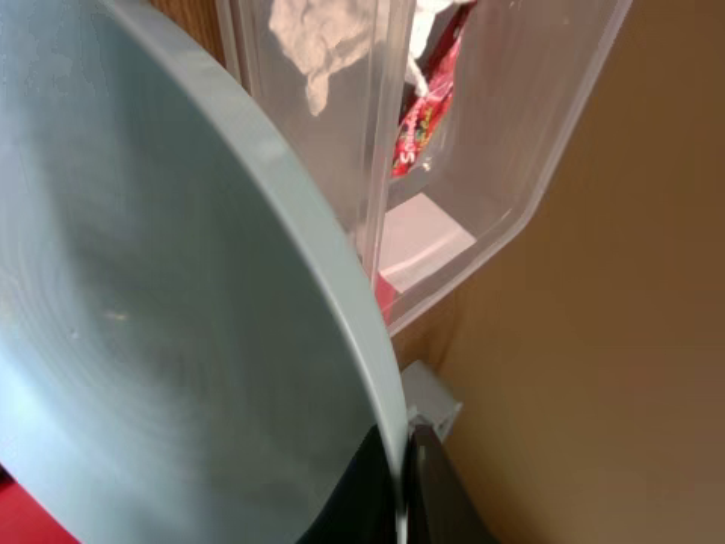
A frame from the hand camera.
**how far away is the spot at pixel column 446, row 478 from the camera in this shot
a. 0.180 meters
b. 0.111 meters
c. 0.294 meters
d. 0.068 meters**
d

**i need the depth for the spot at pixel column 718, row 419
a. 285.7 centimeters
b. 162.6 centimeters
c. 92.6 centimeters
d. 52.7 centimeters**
d

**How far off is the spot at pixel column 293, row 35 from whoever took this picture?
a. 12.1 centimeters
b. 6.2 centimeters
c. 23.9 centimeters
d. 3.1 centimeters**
c

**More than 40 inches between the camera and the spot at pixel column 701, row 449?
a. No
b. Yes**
a

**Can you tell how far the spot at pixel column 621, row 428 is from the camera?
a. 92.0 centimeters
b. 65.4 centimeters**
b

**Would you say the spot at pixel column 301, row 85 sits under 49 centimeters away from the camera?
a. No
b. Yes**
b

